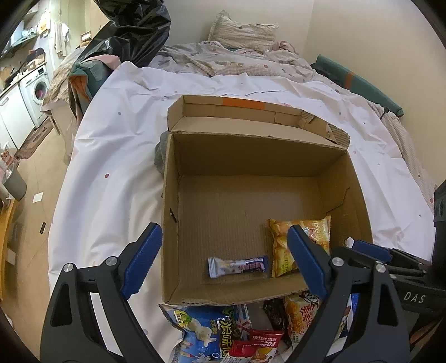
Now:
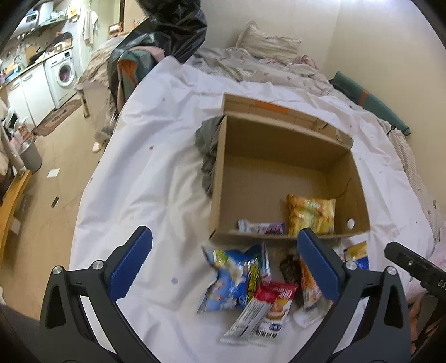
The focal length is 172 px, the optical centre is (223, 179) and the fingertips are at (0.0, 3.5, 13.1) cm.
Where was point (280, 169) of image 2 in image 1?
[258, 185]
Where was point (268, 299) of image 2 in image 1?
[246, 354]
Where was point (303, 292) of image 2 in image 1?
[291, 336]
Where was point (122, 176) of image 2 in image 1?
[80, 214]
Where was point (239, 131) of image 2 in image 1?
[194, 148]
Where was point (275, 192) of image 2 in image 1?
[253, 217]
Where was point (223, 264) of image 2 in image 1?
[187, 325]
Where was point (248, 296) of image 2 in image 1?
[223, 351]
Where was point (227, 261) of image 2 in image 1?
[191, 322]
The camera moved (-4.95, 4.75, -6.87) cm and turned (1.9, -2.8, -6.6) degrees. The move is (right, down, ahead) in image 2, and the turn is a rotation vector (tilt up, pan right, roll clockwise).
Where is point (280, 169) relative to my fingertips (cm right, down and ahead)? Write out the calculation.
In image 1: (258, 185)
Lens distortion: small
With the camera's turn undone = (258, 185) rotated by (-1.9, 2.8, 6.6) degrees = (266, 195)
Parallax in y = 195 − 169 = 26 px
Pixels from centre = 195 − 179 = 16 px
Depth = (focal length × move down − pixels from centre × move ahead) / parallax = (172 × 4.75 − 16 × (-6.87)) / 26 = (817 − (-109.92)) / 26 = 926.92 / 26 = 35.7 cm
Right of the camera ≈ 12.1 cm
Down from the camera ≈ -2.0 cm
From the fingertips = (right, down, depth) − fingertips = (12.1, -2.0, 35.7) − (0.0, 3.5, 13.1) = (12.1, -5.5, 22.6) cm
If I closed now, would that point be between the fingertips? no
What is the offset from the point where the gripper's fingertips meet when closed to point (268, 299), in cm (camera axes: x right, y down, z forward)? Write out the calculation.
In image 1: (246, 354)
Lens distortion: too large to triangulate
Estimated depth ≈ 17.6 cm
Right of the camera ≈ 5.7 cm
Down from the camera ≈ 15.5 cm
From the fingertips = (right, down, depth) − fingertips = (5.7, 15.5, 17.6) − (0.0, 3.5, 13.1) = (5.7, 12.0, 4.5) cm
If I closed now, would that point be between the fingertips? no
